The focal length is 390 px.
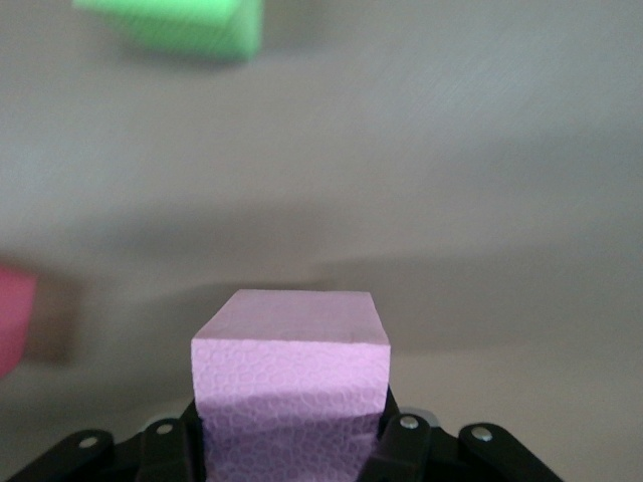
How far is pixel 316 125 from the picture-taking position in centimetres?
21.6

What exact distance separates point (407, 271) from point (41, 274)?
8.70 inches

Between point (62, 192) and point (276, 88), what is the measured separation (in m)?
0.14

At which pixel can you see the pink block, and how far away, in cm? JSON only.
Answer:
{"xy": [288, 362], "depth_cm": 12.2}

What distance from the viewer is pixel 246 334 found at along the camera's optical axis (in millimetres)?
125

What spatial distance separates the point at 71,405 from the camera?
0.827 feet

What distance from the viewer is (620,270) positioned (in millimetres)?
235

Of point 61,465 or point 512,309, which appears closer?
point 61,465

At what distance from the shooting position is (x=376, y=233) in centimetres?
22.9

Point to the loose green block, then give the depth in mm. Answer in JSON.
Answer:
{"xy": [175, 25], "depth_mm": 165}

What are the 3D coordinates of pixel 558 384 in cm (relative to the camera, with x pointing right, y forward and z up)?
(15.2, 25.1, -9.2)

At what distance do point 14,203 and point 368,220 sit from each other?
20.6 centimetres

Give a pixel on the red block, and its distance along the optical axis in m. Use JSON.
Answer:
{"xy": [13, 316], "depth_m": 0.226}

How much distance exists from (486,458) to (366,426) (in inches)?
1.53

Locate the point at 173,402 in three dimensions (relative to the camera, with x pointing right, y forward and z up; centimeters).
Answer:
(-9.8, 25.2, -10.4)

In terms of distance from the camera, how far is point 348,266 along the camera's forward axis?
0.23 m

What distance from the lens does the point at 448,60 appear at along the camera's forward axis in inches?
8.23

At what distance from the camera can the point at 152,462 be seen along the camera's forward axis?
0.09m

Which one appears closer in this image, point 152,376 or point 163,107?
point 163,107

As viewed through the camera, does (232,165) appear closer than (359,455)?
No
